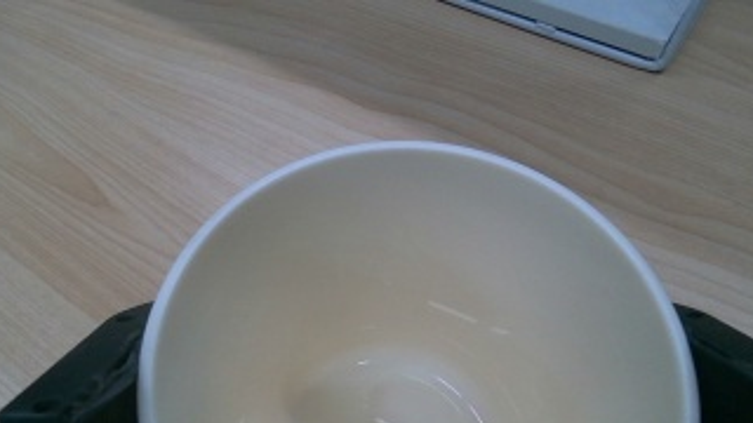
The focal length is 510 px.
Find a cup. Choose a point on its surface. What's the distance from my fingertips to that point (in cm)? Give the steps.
Where the fingertips would meet: pixel (394, 311), depth ≈ 11.2 cm
Cup: pixel (422, 353), depth ≈ 12.3 cm
Forward = object depth − fingertip depth = 12.3 − 11.2 = 1.1 cm
Right of the fingertips ≈ 0.7 cm
Down from the fingertips ≈ 1.1 cm
Straight-line distance = √(forward² + right² + down²) = √(1.1² + 0.7² + 1.1²) = 1.7 cm
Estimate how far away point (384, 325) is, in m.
0.120
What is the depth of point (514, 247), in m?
0.094
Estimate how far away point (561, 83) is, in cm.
23.9
